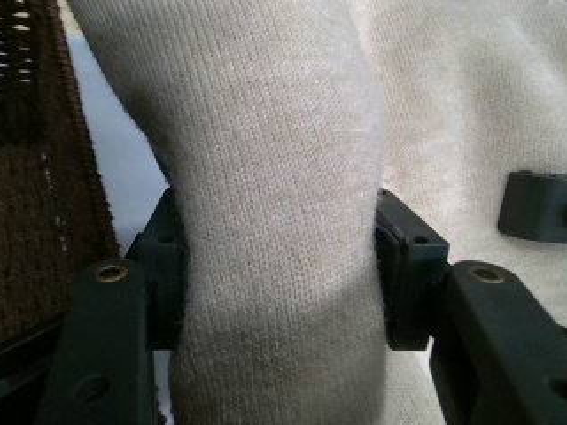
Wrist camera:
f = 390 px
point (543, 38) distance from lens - 6 inches
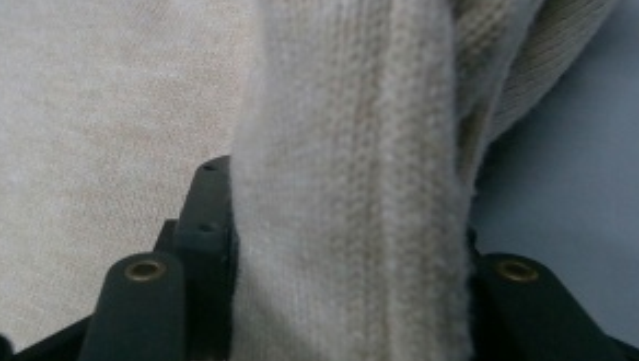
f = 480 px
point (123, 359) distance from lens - 2 inches
